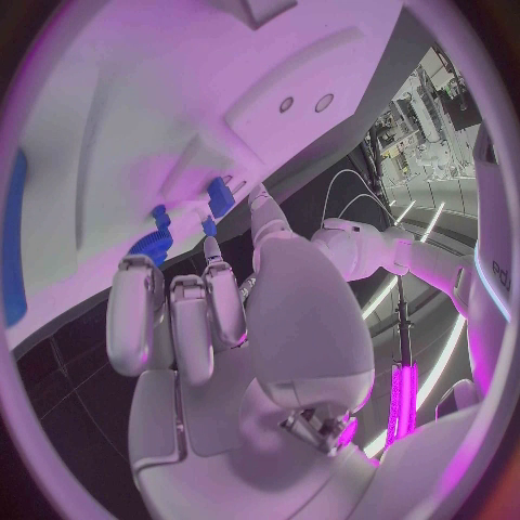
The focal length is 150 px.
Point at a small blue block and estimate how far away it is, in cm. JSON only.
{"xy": [221, 196], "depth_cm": 11.8}
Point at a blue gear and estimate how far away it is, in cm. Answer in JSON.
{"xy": [150, 244], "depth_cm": 12.9}
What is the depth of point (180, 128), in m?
0.056
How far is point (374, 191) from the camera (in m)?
0.464
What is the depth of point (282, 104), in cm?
7.9
